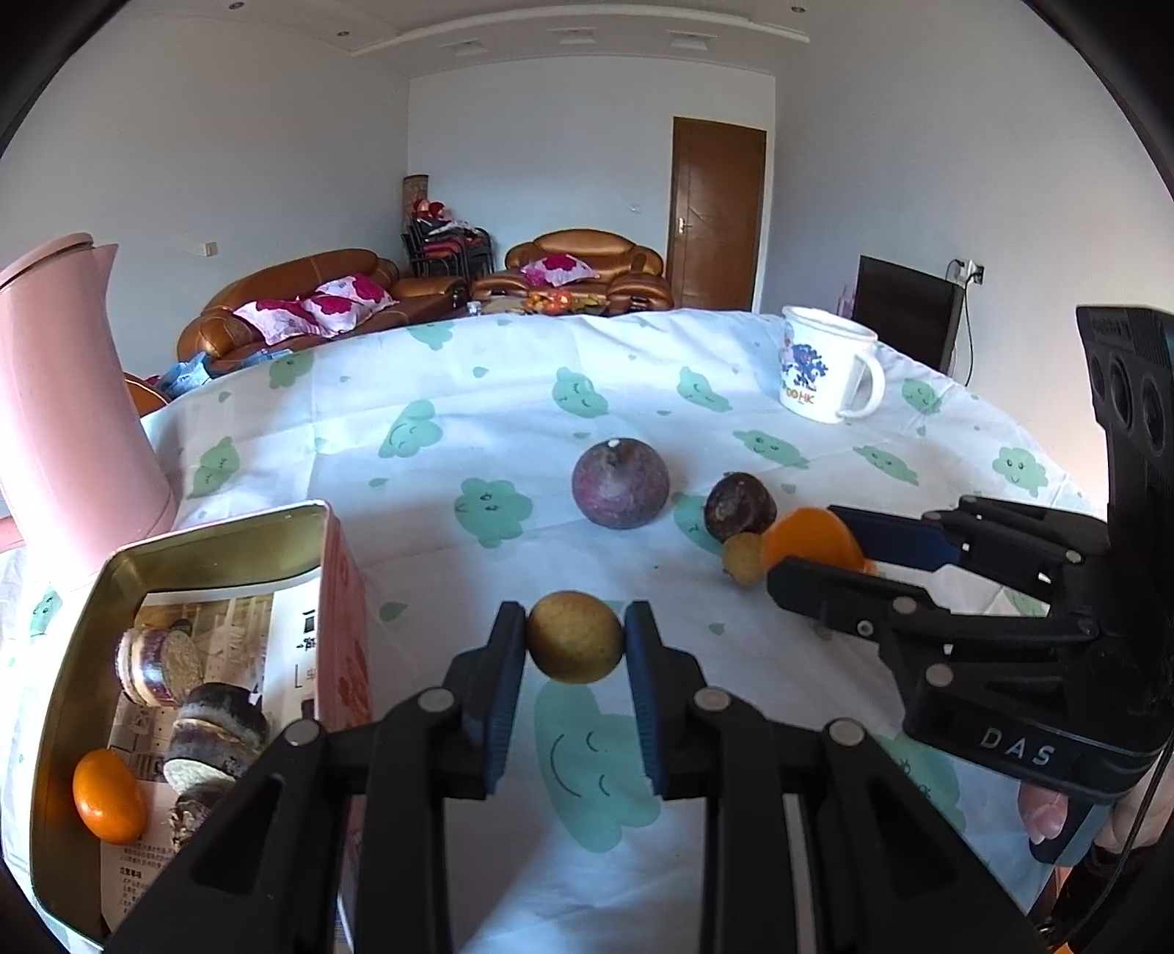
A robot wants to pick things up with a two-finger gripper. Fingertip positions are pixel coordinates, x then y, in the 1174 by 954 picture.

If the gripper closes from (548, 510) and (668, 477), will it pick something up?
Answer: Yes

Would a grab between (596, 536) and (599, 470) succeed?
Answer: Yes

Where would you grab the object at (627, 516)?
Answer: [[551, 484], [688, 503]]

